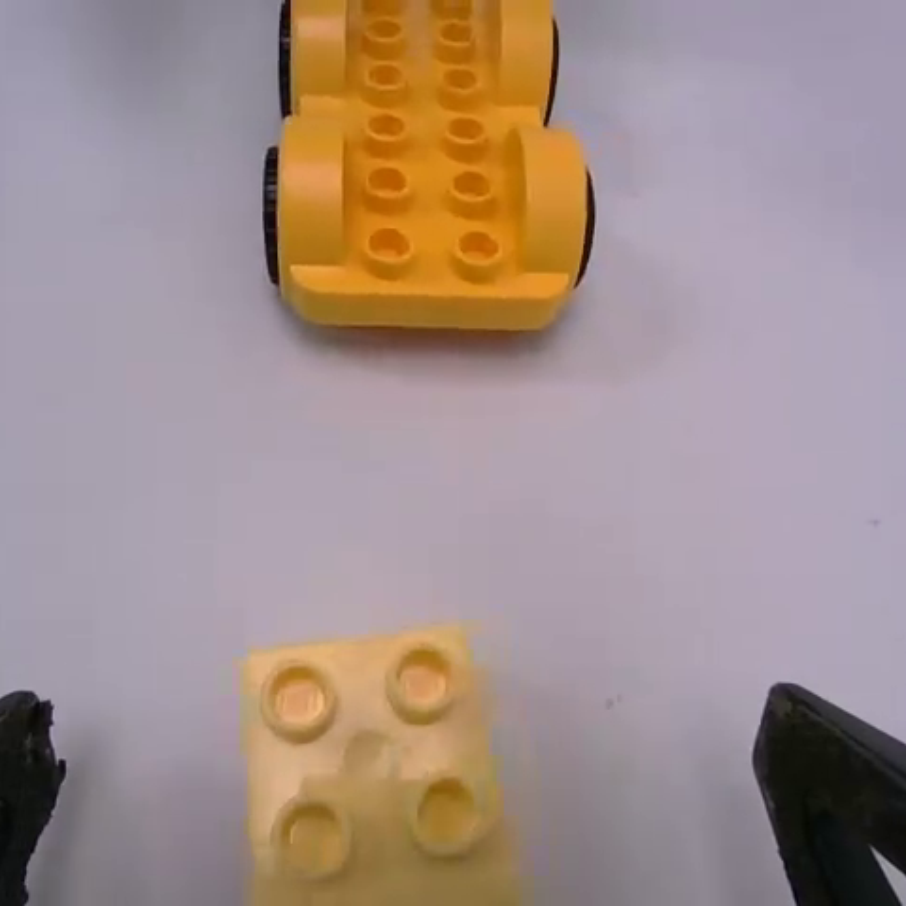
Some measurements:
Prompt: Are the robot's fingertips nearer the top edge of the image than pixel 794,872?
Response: Yes

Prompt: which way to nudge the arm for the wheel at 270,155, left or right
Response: Left

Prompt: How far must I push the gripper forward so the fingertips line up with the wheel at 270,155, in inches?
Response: Approximately 2.9 inches

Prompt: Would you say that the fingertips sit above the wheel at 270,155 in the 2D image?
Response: No

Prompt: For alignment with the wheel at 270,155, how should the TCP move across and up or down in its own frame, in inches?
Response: Left: 1.0 inches; up: 2.5 inches

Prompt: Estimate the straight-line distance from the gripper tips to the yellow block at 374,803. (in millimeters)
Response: Approximately 9 millimeters

